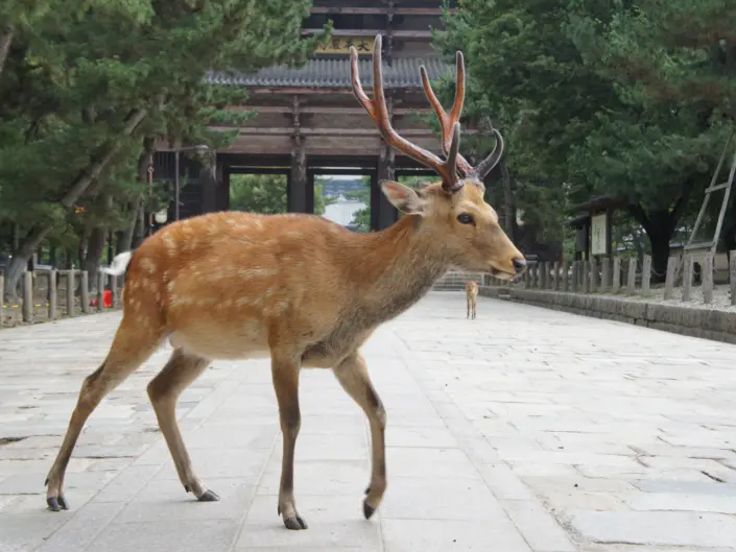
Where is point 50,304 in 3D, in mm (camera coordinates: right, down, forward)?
(-6592, 586, 18073)

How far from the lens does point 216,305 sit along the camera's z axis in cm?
386

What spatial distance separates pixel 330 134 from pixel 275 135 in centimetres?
226

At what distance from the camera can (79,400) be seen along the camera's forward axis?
13.3 ft

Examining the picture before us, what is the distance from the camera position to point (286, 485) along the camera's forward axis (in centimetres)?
361

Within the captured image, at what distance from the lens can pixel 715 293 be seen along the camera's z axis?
18488mm

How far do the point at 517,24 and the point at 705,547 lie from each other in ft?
68.7

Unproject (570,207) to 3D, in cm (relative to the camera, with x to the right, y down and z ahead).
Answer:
(622, -212, 2674)

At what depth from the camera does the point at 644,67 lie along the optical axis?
52.0 feet

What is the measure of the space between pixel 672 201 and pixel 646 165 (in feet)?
11.4

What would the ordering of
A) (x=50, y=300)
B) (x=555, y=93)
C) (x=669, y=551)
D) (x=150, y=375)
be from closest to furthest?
(x=669, y=551) < (x=150, y=375) < (x=50, y=300) < (x=555, y=93)

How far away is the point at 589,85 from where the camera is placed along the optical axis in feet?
70.9

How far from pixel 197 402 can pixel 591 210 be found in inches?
788

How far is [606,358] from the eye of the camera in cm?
1079

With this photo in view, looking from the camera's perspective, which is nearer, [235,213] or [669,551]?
[669,551]

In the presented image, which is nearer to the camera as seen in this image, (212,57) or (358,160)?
(212,57)

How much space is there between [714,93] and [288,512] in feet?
46.8

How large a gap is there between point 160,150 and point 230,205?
37.7 ft

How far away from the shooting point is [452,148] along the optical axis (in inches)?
140

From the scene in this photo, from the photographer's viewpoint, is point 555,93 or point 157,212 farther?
point 157,212

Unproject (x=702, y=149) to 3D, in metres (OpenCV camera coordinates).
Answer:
(7.05, -2.66, 18.37)

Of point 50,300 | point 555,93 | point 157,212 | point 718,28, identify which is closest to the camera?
point 718,28

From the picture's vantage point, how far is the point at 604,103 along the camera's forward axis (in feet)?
72.0
